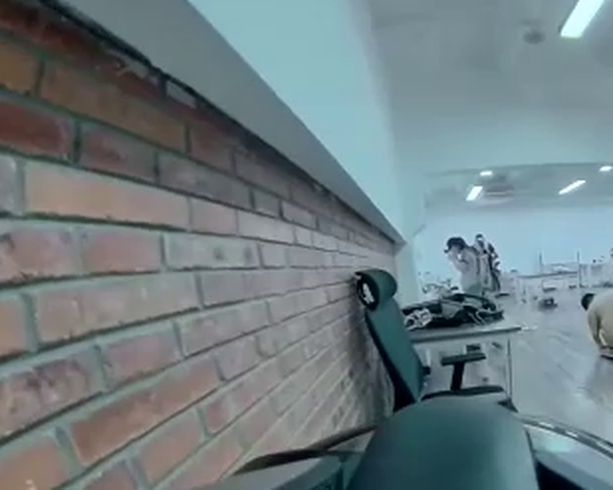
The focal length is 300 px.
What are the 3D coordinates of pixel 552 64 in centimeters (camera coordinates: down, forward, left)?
(-204.6, 223.6, -222.9)

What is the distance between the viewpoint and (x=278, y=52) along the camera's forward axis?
50.2 centimetres

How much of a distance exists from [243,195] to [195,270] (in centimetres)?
20.8

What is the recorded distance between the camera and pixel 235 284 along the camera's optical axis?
55.3cm

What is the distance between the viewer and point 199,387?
16.24 inches

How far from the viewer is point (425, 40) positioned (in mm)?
2398

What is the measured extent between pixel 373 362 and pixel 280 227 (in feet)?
2.997

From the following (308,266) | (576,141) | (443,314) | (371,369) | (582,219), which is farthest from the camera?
(582,219)

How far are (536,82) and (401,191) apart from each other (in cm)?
183.3

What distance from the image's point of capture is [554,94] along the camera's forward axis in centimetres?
227.8

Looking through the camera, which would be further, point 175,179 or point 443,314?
point 443,314

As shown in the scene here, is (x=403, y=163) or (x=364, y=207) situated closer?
(x=364, y=207)

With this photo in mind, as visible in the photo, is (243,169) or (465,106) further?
(465,106)

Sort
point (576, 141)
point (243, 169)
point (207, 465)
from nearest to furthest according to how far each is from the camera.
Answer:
point (207, 465) < point (243, 169) < point (576, 141)

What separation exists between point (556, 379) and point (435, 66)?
3.291m

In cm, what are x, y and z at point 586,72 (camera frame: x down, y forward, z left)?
(-204.2, 208.9, -259.2)

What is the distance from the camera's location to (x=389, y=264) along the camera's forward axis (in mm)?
2424

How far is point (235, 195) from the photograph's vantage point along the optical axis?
0.604 meters

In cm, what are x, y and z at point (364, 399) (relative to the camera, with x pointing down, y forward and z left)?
(60.8, 107.7, -19.5)

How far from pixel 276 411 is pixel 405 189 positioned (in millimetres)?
2728

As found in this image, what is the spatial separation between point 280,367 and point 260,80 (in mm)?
518

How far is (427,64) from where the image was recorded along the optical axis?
9.032ft

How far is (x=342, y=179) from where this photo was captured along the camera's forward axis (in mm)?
914
